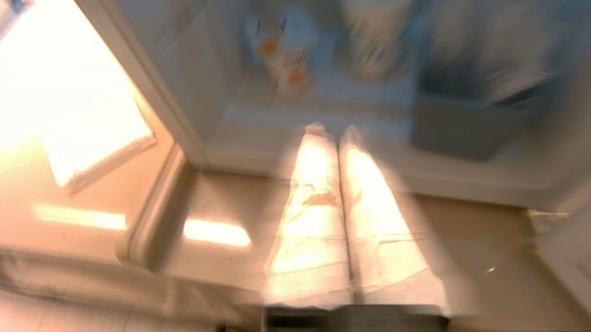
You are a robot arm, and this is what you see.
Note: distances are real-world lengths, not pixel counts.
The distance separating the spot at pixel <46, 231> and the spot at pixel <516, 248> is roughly 50.4 centimeters.
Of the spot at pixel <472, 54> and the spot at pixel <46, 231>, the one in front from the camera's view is the spot at pixel <472, 54>.
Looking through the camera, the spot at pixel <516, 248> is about 31.0 centimeters away.
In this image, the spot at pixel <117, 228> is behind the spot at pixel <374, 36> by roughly 6.0 centimeters.
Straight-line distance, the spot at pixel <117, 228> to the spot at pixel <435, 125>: 34.9 centimeters.
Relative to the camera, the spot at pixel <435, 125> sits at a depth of 27.1 centimeters.
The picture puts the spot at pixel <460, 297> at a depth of 29.7 centimeters.
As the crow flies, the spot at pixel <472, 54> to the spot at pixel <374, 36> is 10.9 centimeters.
